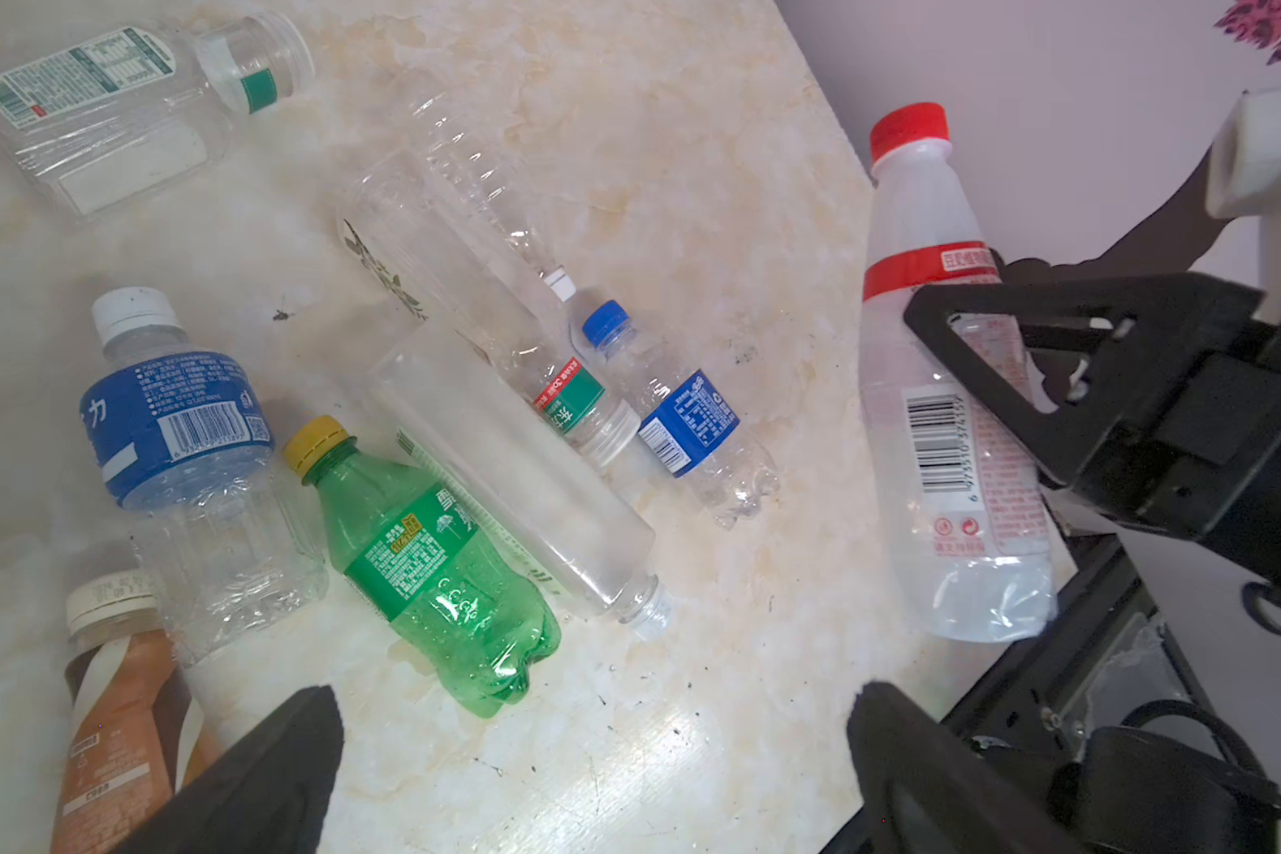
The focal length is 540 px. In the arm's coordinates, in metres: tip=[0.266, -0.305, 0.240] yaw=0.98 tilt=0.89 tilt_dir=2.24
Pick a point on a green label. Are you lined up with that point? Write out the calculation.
Green label: at (400, 562)
Going straight down, the gripper lands at: (448, 669)
Gap right in the image ≈ -0.027 m
Gap up in the image ≈ 0.043 m
Image right, in the arm's axes = (cos(yaw), sin(yaw)) = (cos(0.98), sin(0.98)) = (0.557, 0.830)
Image up, in the arm's axes = (-sin(yaw), cos(yaw)) = (-0.830, 0.557)
Move = gap right × image right + gap up × image up = -0.027 × (0.557, 0.830) + 0.043 × (-0.830, 0.557) = (-0.051, 0.002) m
Target = tip + move = (0.266, -0.305) + (-0.051, 0.002) = (0.215, -0.303) m
Distance to move = √((-0.051)² + 0.002²) = 0.051 m
Lined up (within 0.02 m)? 0.051 ≥ 0.02, so no
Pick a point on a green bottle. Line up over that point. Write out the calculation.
Green bottle: at (465, 610)
Going straight down, the gripper lands at: (448, 669)
Gap right in the image ≈ 0.004 m
Gap up in the image ≈ 0.024 m
Image right, in the arm's axes = (cos(yaw), sin(yaw)) = (cos(0.98), sin(0.98)) = (0.557, 0.830)
Image up, in the arm's axes = (-sin(yaw), cos(yaw)) = (-0.830, 0.557)
Move = gap right × image right + gap up × image up = 0.004 × (0.557, 0.830) + 0.024 × (-0.830, 0.557) = (-0.018, 0.017) m
Target = tip + move = (0.266, -0.305) + (-0.018, 0.017) = (0.248, -0.288) m
Distance to move = √((-0.018)² + 0.017²) = 0.025 m
Already lined up (within 0.02 m)? 0.025 ≥ 0.02, so no
